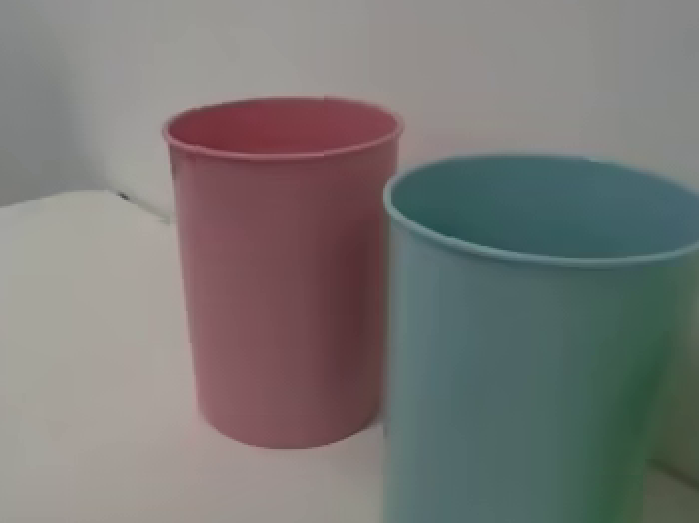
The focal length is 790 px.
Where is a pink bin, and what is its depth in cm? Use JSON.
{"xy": [280, 234], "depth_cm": 49.7}
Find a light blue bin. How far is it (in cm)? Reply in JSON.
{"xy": [532, 344], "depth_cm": 34.8}
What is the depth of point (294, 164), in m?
0.47
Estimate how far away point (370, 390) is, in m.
0.59
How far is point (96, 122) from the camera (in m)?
1.06
